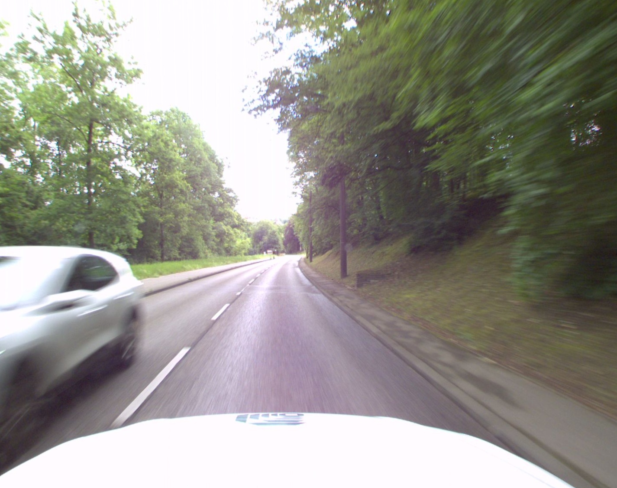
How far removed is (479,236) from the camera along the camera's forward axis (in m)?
12.9

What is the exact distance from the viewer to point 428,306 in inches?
380

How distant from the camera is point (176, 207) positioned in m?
43.3

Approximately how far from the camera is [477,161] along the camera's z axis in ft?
20.8

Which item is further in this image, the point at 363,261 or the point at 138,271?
the point at 363,261

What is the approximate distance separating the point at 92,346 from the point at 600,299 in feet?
21.9

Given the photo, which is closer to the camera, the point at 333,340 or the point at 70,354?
the point at 70,354

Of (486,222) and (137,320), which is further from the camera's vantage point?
(486,222)

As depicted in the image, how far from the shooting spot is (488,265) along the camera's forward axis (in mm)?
10436

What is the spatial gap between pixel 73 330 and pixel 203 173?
5667 cm

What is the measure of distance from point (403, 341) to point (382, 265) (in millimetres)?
10699

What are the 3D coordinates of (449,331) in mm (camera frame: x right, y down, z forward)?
(2372, 1507, 7551)

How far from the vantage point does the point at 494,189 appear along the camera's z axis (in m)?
7.34

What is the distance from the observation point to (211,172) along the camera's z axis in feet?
190

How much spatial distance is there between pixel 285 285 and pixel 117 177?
19.7m

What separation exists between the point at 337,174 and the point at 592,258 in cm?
1007

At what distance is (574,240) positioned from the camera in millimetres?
7241

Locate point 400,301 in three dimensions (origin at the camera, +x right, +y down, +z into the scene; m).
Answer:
(2.28, 1.47, 11.09)

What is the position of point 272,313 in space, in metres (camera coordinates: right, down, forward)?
(-1.01, 1.78, 10.81)

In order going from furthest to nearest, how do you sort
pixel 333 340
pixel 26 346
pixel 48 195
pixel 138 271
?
pixel 48 195
pixel 333 340
pixel 138 271
pixel 26 346

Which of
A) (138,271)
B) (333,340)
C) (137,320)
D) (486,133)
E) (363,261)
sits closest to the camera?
(486,133)

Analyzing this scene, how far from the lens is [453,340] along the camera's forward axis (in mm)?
7016

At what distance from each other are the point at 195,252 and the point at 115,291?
217 ft
